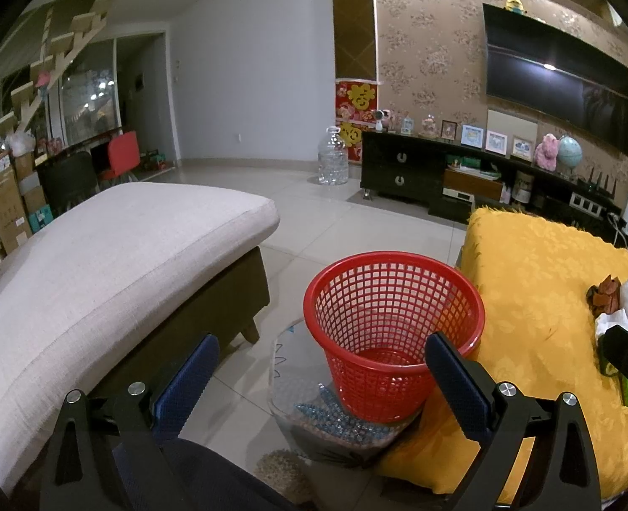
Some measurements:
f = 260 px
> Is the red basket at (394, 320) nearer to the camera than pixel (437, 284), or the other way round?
Pixel (437, 284).
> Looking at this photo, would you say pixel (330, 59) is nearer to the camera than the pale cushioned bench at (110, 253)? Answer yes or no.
No.
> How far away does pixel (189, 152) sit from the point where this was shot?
300.0 centimeters.
